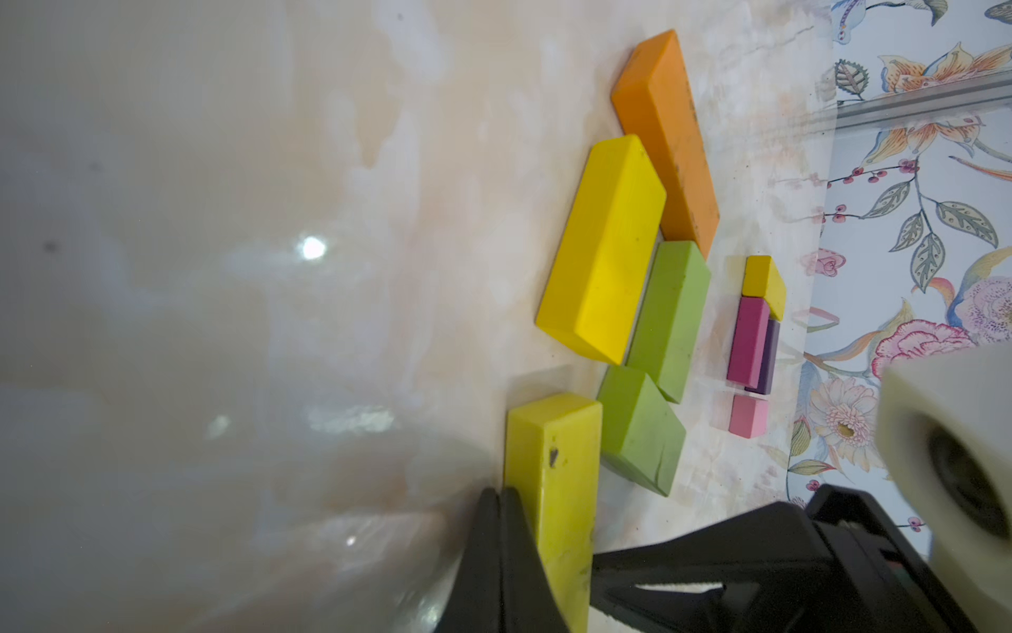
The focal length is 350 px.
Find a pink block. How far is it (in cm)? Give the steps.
Location: (747, 416)
Endpoints: (746, 437), (752, 397)
Apparent size = √((752 - 746)² + (437 - 397)²) = 40 px
Real size ≈ 3.0 cm
Distance = focal length · real size / apparent size = 350 · 3.0 / 40 = 26.2 cm
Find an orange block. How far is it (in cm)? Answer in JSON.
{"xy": [666, 136], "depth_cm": 12.0}
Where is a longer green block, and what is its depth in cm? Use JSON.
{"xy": [670, 318], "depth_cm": 14.1}
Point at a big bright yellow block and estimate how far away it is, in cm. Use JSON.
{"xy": [602, 246], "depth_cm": 9.7}
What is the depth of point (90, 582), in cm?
4.6
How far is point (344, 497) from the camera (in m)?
0.068
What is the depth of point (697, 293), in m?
0.154
